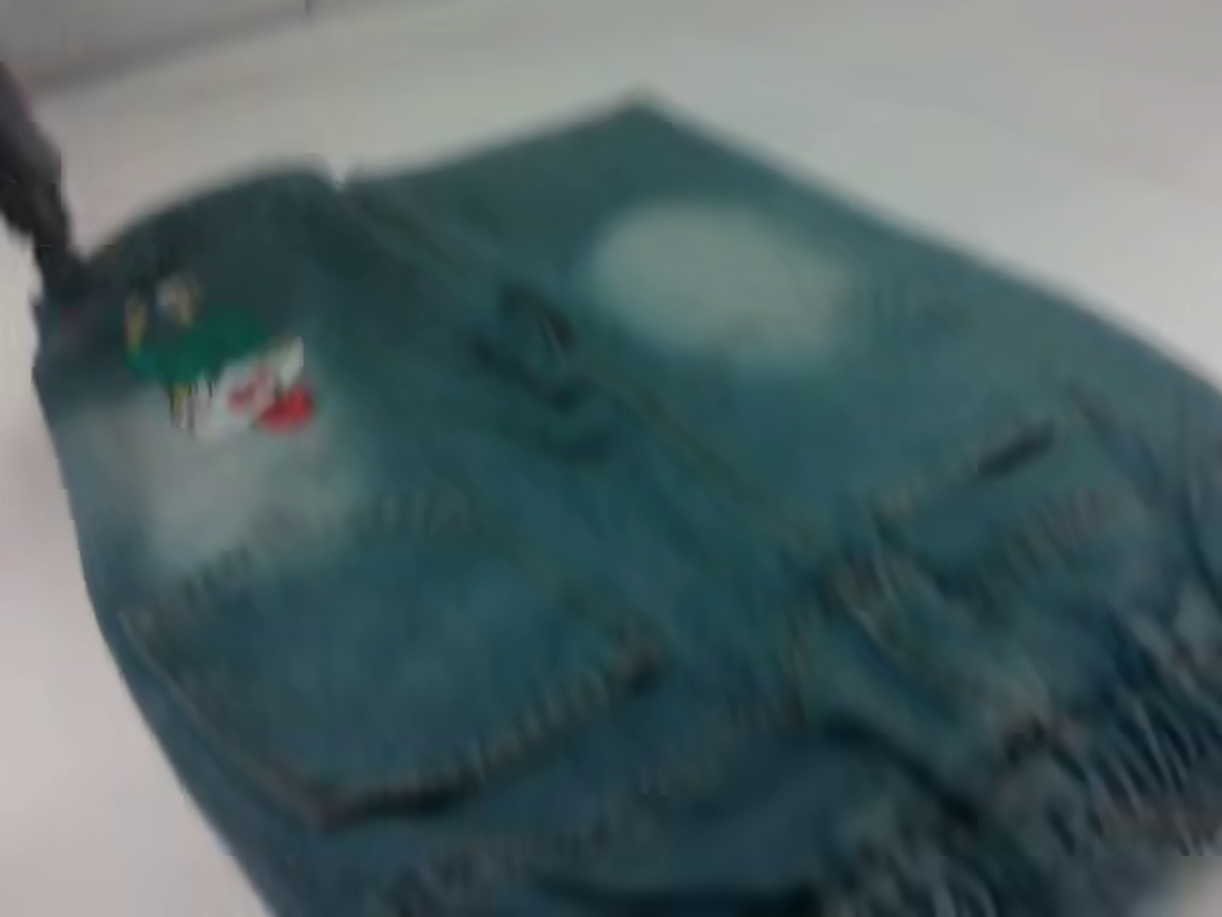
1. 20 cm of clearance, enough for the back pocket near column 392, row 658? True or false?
True.
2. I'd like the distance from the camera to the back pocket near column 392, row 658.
35.8 cm.
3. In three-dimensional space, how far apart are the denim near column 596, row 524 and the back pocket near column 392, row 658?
8.3 cm.
